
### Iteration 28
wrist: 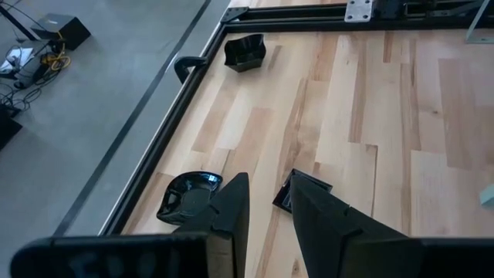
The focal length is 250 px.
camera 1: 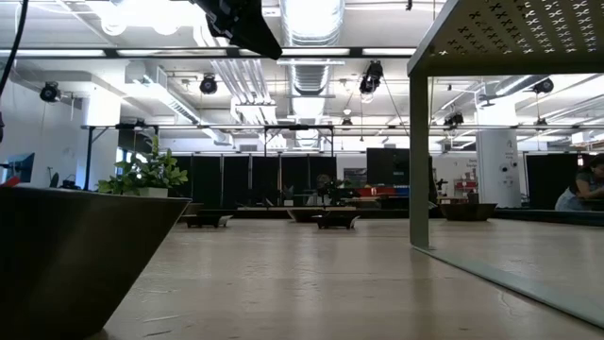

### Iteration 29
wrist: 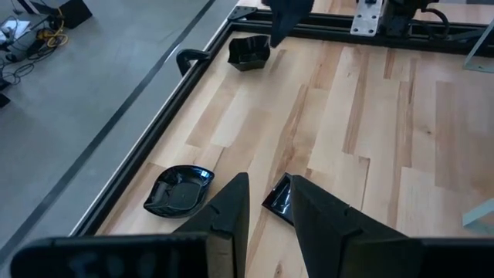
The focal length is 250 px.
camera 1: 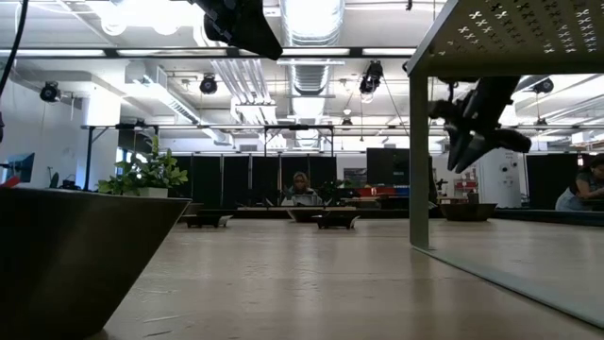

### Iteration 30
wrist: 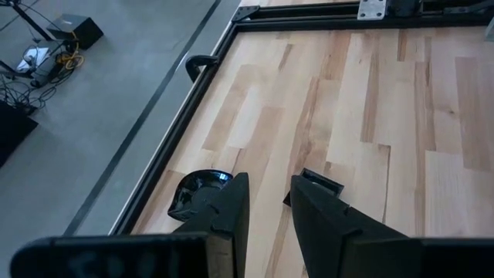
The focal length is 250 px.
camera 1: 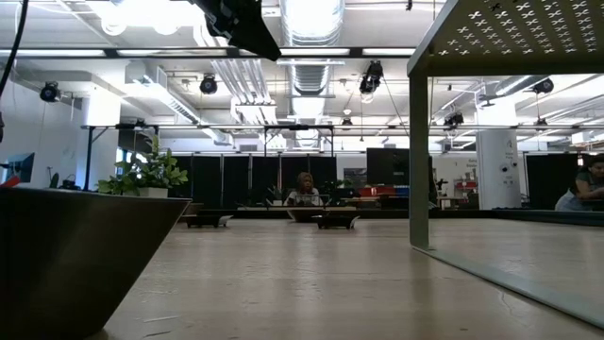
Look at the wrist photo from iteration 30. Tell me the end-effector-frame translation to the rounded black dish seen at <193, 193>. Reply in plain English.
To get to the rounded black dish seen at <193, 193>: 3.9in to the left, 6.1in down and 9.5in forward.

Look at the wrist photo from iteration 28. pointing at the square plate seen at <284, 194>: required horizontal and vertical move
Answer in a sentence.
That's 1.6in to the right and 5.5in down.

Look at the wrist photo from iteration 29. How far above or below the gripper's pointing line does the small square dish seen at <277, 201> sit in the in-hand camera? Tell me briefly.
A correction of 5.8in down.

